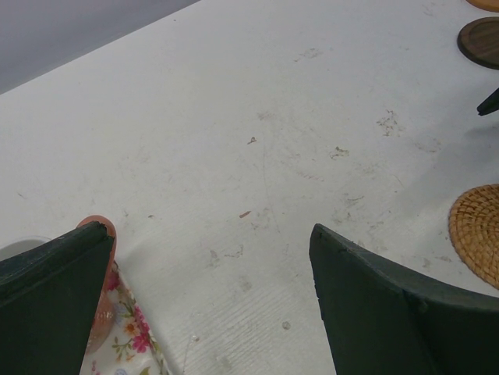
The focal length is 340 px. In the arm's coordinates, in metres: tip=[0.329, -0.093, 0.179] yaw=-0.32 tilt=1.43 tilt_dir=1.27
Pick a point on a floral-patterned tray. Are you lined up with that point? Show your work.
Floral-patterned tray: at (129, 355)
Where the gripper would land if lowered straight down: (235, 311)
Gap right in the image ≈ -0.091 m
Gap up in the image ≈ -0.036 m
Image right, in the arm's axes = (cos(yaw), sin(yaw)) = (cos(-0.32), sin(-0.32)) = (0.949, -0.315)
Image up, in the arm's axes = (-sin(yaw), cos(yaw)) = (0.315, 0.949)
Move = gap right · image right + gap up · image up = -0.091 · (0.949, -0.315) + (-0.036) · (0.315, 0.949) = (-0.098, -0.005) m
New position = tip + move = (0.329, -0.093) + (-0.098, -0.005) = (0.231, -0.098) m
Length of the move = √((-0.098)² + (-0.005)²) = 0.098 m
Lined up (within 0.02 m)? 0.098 ≥ 0.02, so no
